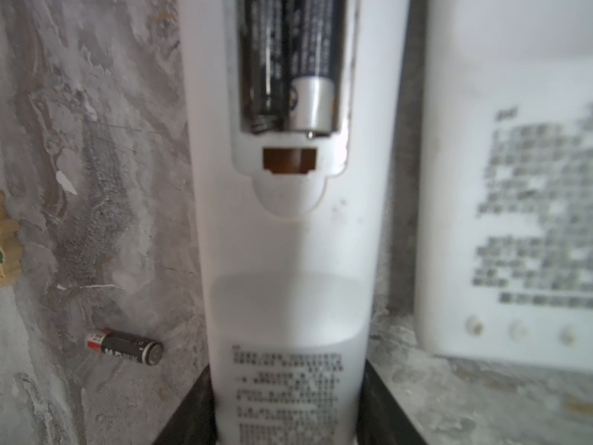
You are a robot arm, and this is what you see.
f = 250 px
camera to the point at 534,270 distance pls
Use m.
It's about 0.056 m away.
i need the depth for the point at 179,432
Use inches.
2.3 in from the camera.
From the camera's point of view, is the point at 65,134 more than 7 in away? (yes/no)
No.
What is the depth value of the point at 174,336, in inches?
Approximately 4.7 in.
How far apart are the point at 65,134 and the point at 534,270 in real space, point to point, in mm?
Estimated: 163 mm.
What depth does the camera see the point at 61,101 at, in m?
Roughly 0.101 m from the viewpoint.
